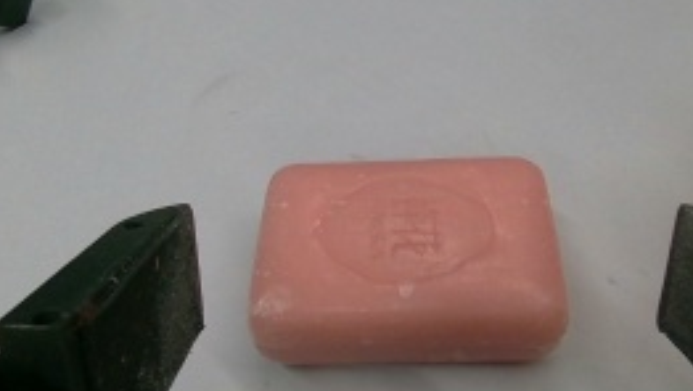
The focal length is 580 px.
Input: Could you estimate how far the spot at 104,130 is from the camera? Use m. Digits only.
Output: 0.222
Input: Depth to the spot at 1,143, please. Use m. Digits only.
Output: 0.223
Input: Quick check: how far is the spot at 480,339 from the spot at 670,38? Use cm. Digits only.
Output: 16.1
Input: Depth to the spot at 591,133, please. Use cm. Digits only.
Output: 19.4
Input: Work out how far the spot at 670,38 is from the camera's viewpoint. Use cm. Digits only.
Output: 22.0
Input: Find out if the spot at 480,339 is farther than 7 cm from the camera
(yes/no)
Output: Yes
